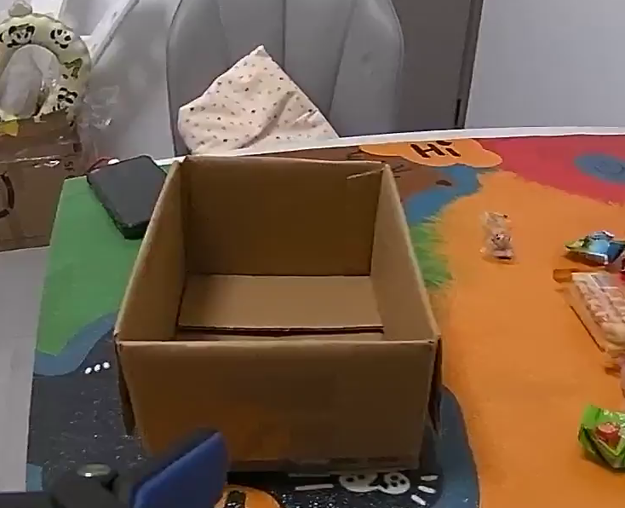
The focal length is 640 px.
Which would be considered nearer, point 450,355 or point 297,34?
point 450,355

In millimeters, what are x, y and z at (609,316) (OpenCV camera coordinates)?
(219, 46, 432)

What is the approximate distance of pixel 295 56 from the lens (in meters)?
1.272

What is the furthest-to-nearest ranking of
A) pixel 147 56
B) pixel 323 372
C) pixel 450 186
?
pixel 147 56 > pixel 450 186 > pixel 323 372

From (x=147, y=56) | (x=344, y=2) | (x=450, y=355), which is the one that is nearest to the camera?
(x=450, y=355)

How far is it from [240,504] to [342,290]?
0.660 ft

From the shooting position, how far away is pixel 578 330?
0.455 m

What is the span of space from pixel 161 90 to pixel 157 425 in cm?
194.7

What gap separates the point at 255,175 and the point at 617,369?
0.977 feet

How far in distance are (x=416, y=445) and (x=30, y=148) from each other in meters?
1.719

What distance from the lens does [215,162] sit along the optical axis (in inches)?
17.86

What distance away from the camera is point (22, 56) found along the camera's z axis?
1.641 m

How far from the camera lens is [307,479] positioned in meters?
0.341

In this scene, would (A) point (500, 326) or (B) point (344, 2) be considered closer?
(A) point (500, 326)

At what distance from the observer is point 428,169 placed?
700 millimetres

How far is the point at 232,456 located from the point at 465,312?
0.230 metres

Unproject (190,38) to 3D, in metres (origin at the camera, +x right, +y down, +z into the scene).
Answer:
(-0.247, -0.411, 1.166)

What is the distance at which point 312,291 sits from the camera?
1.577 feet

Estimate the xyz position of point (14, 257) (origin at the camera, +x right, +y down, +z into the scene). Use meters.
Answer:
(-0.962, 0.003, 1.872)

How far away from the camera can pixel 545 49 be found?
70.98 inches

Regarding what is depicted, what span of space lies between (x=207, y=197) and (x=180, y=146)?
30.61 inches

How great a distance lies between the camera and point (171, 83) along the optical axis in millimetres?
1172

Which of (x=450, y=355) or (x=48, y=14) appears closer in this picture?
(x=450, y=355)
